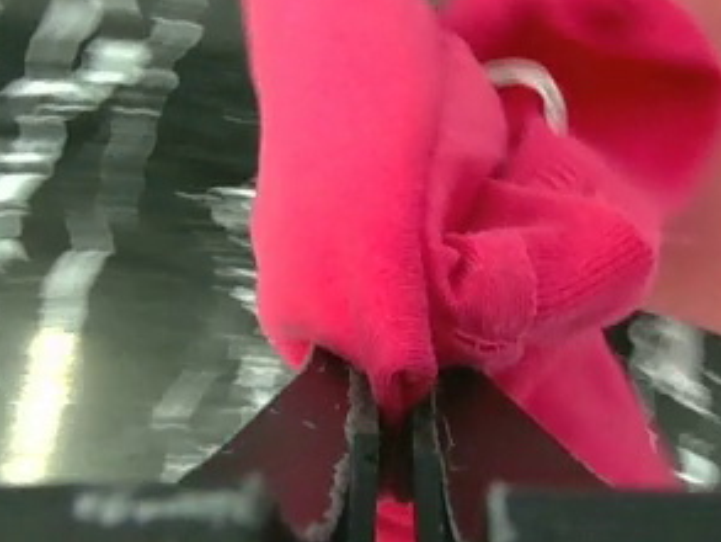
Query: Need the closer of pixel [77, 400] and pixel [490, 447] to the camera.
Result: pixel [490, 447]
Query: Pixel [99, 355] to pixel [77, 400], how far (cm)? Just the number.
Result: 2.1
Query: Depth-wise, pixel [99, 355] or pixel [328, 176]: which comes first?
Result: pixel [328, 176]
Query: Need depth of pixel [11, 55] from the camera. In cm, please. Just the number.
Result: 42.6
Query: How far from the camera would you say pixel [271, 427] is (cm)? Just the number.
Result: 9.4
